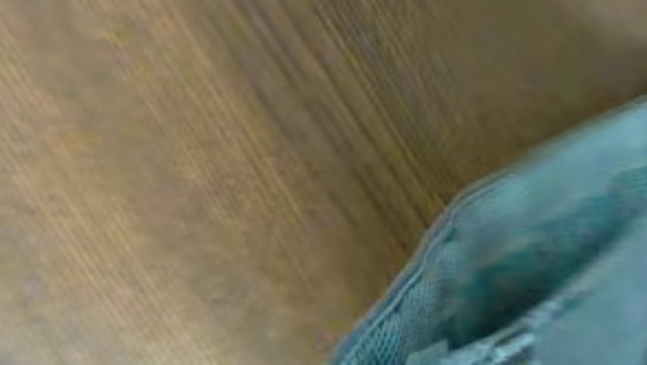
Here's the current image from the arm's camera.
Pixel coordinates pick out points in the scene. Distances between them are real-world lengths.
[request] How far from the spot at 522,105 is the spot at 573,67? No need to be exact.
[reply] About 0.02 meters, straight-line.
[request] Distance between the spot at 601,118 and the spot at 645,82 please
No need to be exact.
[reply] Roughly 0.02 meters in a straight line.
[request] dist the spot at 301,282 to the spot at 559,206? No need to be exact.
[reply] Straight line: 0.09 meters.
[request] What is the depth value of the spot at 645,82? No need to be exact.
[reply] Its depth is about 0.25 meters.
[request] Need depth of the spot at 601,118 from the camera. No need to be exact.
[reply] 0.24 meters from the camera.
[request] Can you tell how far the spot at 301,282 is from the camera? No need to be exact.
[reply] The spot at 301,282 sits about 0.22 meters away.
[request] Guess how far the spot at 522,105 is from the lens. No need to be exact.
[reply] Approximately 0.24 meters.
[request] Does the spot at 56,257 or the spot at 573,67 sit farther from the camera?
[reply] The spot at 573,67 is farther.
